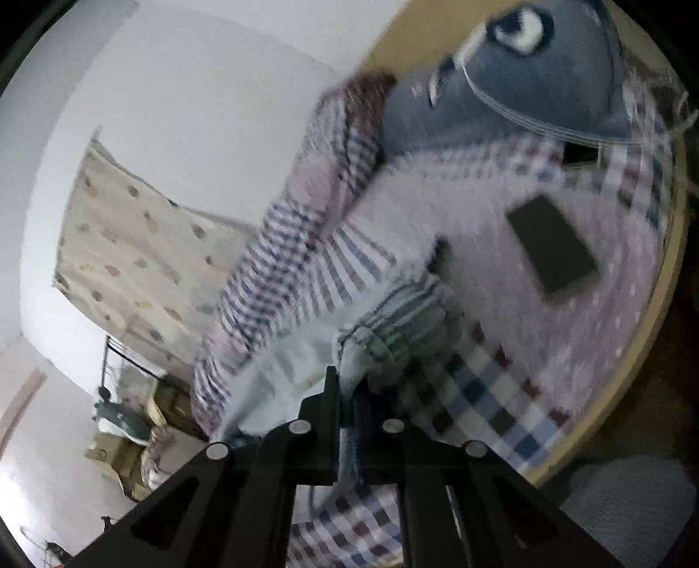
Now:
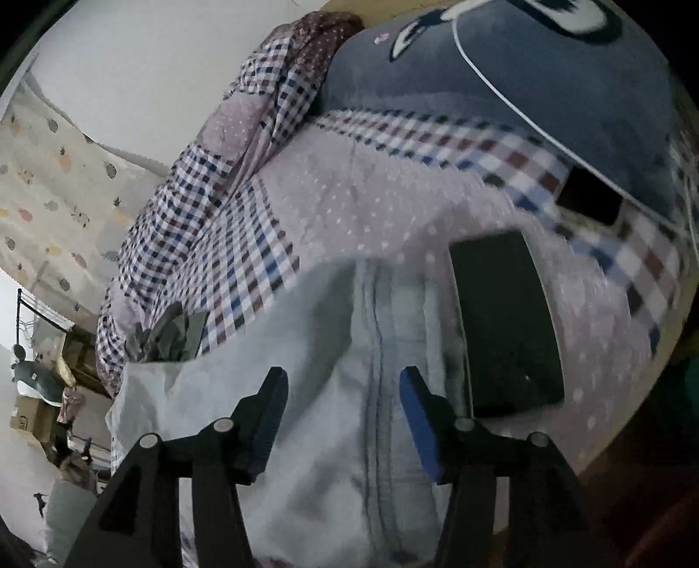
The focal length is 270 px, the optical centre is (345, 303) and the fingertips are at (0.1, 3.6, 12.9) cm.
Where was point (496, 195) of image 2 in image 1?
[525, 178]
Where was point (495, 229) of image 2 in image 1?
[529, 199]
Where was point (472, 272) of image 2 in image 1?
[521, 224]
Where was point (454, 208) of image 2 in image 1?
[502, 194]
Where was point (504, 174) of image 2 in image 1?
[527, 162]
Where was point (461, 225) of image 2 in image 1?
[509, 202]
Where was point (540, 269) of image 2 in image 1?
[561, 211]
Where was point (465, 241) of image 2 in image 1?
[513, 209]
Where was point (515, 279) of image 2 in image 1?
[547, 219]
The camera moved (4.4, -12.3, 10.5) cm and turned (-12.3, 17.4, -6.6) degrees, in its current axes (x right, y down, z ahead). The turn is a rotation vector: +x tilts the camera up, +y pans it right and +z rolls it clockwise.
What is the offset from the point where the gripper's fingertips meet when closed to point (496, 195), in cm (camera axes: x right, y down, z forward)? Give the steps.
Match in image 1: (525, 178)
Lens distortion: too large to triangulate
Estimated depth ≈ 23.1 cm
Right of the camera ≈ 15.7 cm
Down from the camera ≈ -11.2 cm
Offset = (right, down, depth) - fingertips = (15.7, -11.2, 23.1) - (0.1, 3.6, 12.9) = (15.6, -14.8, 10.2) cm
Is that point where the fingertips would close? no
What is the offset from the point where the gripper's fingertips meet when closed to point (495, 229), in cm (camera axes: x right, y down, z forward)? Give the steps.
Match in image 1: (529, 199)
Lens distortion: too large to triangulate
Estimated depth ≈ 22.1 cm
Right of the camera ≈ 14.3 cm
Down from the camera ≈ -7.1 cm
Offset = (right, down, depth) - fingertips = (14.3, -7.1, 22.1) - (0.1, 3.6, 12.9) = (14.2, -10.7, 9.2) cm
Is that point where the fingertips would close? no
